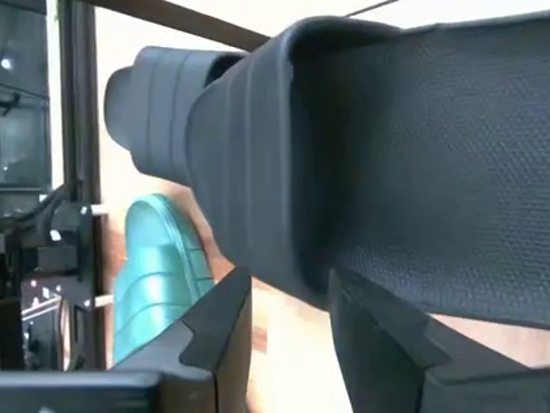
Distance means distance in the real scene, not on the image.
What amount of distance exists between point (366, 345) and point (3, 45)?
421.3 cm

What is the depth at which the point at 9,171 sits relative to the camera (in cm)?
349.4

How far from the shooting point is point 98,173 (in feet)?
1.629

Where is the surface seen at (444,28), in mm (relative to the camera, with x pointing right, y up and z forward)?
(47, 50, 121)

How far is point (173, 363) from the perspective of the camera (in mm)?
59

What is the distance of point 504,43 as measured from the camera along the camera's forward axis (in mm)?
113

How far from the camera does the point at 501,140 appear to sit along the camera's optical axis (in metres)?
0.114

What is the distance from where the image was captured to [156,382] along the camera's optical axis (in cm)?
3.5

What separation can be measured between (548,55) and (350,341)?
0.279ft

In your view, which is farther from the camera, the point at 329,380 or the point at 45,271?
the point at 45,271

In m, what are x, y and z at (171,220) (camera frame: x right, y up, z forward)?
(-0.084, -0.011, 0.340)

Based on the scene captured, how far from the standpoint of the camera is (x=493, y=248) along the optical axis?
11.4 centimetres

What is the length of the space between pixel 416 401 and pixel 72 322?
0.569 metres

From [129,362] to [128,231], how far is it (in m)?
0.323

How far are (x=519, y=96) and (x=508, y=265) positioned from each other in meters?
0.044

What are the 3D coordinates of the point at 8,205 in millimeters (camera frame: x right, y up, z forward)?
(-2317, 5, 3559)

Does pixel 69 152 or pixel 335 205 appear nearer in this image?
pixel 335 205

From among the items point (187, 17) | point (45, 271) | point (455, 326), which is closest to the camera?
point (455, 326)

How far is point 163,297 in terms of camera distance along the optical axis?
0.305m

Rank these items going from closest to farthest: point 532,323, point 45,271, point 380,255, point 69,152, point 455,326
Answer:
point 532,323 → point 380,255 → point 455,326 → point 45,271 → point 69,152

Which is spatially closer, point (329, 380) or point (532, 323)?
point (532, 323)

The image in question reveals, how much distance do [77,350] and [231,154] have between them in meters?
0.463

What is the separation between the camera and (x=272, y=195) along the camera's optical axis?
128mm
